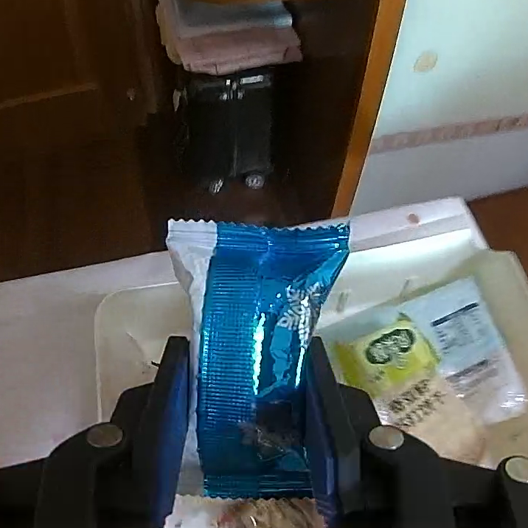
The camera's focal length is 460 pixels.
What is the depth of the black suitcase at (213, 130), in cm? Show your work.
Actual span: about 22.6 cm
Opposite edges: (181, 130), (272, 130)
Apparent span = 272 - 181 = 91 px
Distance from the camera = focal length * actual span / apparent span = 460 * 22.6 / 91 = 114.2 cm
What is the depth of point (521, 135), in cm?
102.9
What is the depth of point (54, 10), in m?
1.03
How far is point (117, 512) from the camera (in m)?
0.06
